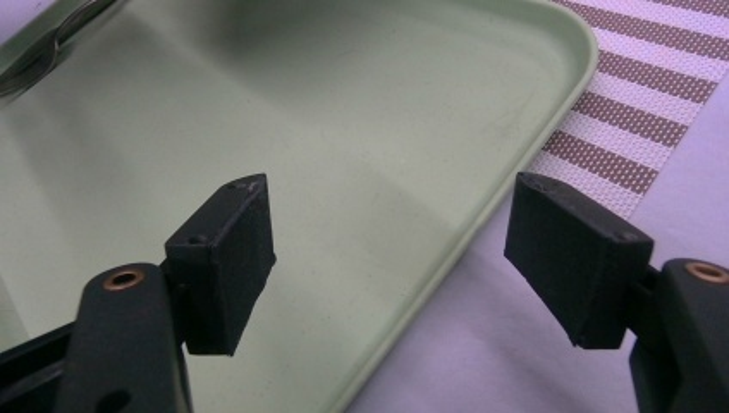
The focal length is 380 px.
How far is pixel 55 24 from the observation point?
29.4 cm

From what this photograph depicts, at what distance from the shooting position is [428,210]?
14.3cm

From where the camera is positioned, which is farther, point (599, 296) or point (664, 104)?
point (664, 104)

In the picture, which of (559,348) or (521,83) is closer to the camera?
(559,348)

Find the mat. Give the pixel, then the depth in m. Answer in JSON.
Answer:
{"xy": [635, 121], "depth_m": 0.141}

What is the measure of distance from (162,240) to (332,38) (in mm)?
135

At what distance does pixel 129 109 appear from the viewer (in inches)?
8.89

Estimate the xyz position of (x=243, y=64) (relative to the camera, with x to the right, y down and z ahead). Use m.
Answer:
(-0.069, -0.082, 0.215)

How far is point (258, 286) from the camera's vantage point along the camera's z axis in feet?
0.300

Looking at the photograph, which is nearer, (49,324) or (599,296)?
(599,296)

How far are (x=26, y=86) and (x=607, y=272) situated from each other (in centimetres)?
36.9

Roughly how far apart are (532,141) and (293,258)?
104mm

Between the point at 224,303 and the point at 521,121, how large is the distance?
0.427ft

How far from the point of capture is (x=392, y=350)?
12.6 cm

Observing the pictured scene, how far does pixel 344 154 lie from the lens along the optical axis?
0.545 feet

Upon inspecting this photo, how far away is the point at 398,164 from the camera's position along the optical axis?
0.156 m

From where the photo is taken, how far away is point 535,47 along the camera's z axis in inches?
6.45

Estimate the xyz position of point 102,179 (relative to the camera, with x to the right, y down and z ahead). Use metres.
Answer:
(-0.143, -0.014, 0.203)
